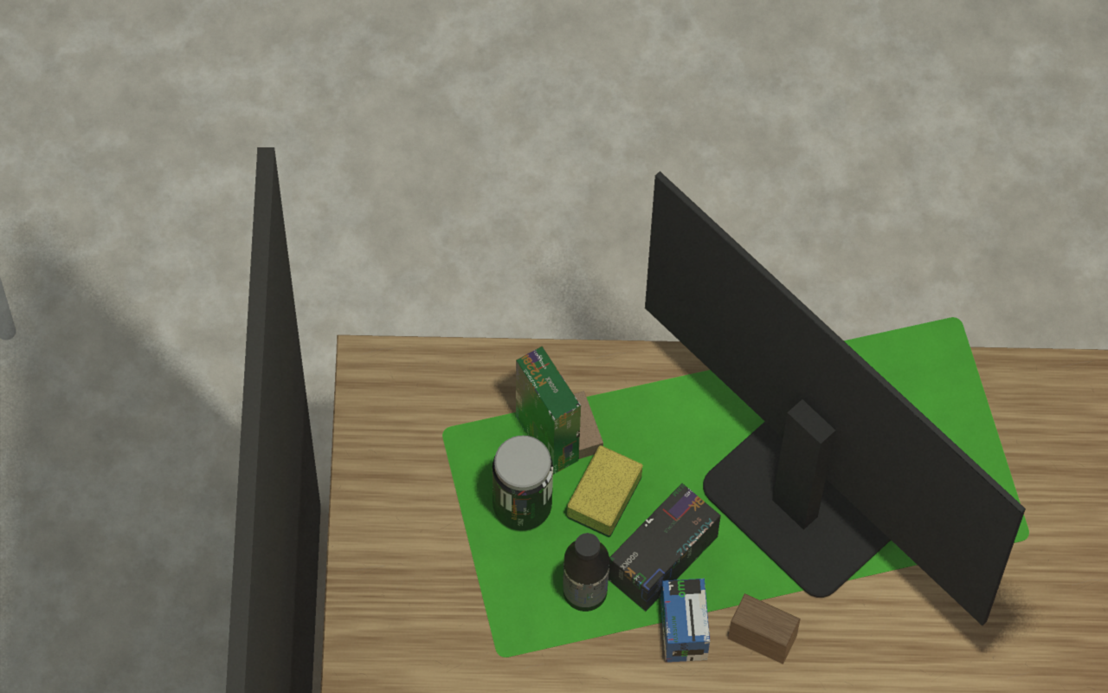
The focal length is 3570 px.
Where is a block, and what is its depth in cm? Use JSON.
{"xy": [763, 628], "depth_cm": 431.1}
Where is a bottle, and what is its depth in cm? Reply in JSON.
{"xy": [586, 573], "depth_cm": 428.0}
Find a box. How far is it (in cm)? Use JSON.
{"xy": [548, 408], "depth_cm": 431.1}
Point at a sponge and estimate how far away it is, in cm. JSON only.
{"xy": [604, 491], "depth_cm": 440.8}
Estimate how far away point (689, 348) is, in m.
4.388
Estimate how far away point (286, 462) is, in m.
4.385
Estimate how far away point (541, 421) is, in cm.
437.4
